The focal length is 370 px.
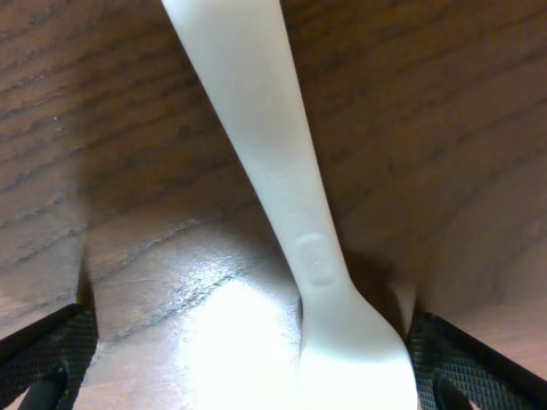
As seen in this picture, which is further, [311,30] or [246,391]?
[246,391]

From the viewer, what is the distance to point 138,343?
0.097 meters

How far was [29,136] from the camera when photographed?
0.256 feet

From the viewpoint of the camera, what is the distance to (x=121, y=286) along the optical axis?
9.1 centimetres

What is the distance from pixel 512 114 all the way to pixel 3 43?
4.21 inches

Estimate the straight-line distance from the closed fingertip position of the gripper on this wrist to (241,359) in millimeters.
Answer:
8

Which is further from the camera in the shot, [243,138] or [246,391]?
[246,391]

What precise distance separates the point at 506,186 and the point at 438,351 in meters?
0.040

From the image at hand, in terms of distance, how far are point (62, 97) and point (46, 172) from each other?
0.018 meters

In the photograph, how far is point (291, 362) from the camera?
3.90 inches

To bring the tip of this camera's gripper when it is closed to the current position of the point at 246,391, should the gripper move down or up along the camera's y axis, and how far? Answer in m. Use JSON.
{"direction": "down", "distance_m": 0.017}

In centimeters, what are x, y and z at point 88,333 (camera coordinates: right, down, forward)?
(-4.9, 3.4, 9.4)

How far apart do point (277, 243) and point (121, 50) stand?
0.054 m

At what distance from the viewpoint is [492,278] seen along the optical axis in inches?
3.66

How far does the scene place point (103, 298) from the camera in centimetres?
9.2

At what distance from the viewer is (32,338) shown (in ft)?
0.241

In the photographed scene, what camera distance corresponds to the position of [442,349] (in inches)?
3.26

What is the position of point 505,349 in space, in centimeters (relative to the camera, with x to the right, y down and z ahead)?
(6.0, 3.8, 10.0)

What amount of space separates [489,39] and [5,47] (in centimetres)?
9.8

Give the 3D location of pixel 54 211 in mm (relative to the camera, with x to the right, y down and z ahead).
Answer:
(-52, 1, 84)

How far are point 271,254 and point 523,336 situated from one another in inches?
2.71

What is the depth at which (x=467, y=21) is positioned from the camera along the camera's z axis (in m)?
0.074

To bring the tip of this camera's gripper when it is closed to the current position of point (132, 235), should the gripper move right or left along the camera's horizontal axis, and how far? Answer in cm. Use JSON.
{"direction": "left", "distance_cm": 2.7}

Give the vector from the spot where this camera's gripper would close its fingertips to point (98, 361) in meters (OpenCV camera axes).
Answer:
(-0.041, 0.009, 0.003)
